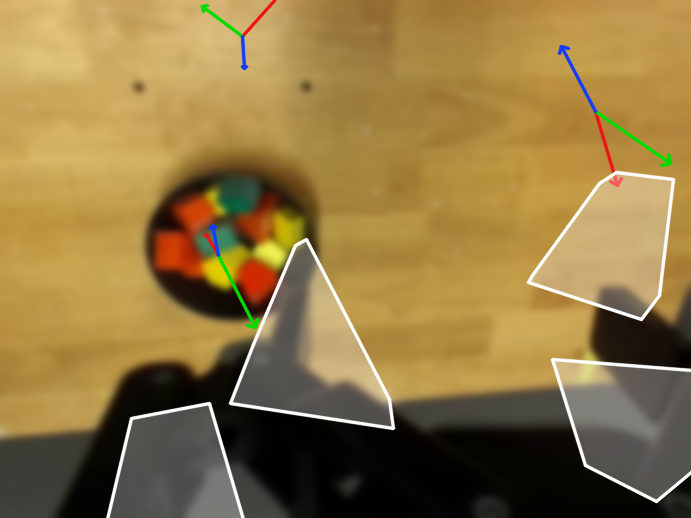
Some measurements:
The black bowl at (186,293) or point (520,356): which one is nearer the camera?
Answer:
black bowl at (186,293)
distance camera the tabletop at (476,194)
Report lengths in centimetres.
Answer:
61.0
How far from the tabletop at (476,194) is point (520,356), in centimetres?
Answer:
27.0
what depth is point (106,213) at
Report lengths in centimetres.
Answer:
57.6
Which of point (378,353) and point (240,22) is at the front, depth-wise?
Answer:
point (240,22)
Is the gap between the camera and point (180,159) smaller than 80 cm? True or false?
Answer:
True
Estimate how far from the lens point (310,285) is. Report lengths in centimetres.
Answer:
64.6
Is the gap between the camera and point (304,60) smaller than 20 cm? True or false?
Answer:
False
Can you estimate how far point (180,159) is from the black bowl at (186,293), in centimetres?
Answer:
14.2
